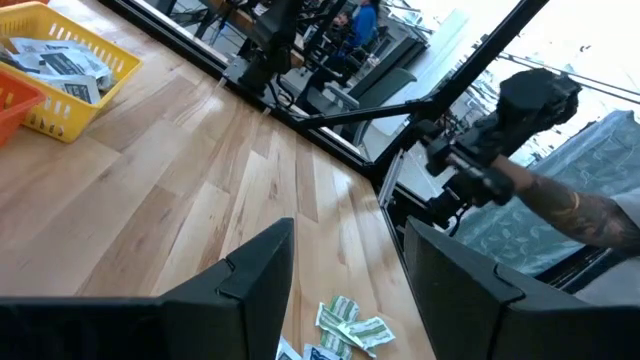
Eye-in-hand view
Prompt: To get the tool pointing straight at the red basket at column 21, row 96, which way do I go and by how much?
Response: 24.6 cm left and 3.3 cm up

Prompt: What's the camera depth reading for the red basket at column 21, row 96?
Response: Approx. 25.1 cm

Prompt: How far would my fingertips travel in a straight line to get to the yellow basket at column 58, row 118?
Response: Approx. 31.4 cm

